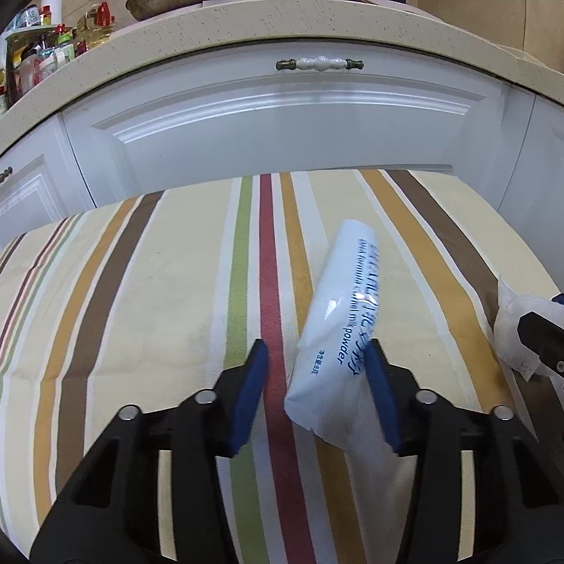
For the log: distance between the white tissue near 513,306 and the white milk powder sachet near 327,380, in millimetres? 110 millimeters
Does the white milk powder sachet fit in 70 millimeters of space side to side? Yep
